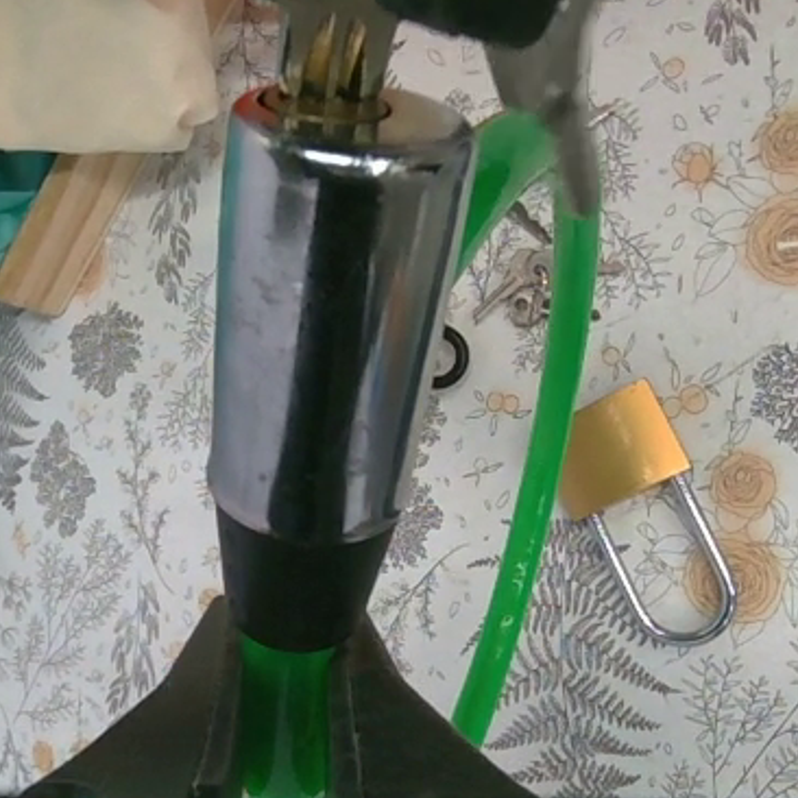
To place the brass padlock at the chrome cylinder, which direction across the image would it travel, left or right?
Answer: Left.
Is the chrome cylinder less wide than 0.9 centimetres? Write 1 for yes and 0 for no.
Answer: 0
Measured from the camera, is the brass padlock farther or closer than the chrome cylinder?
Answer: Farther.
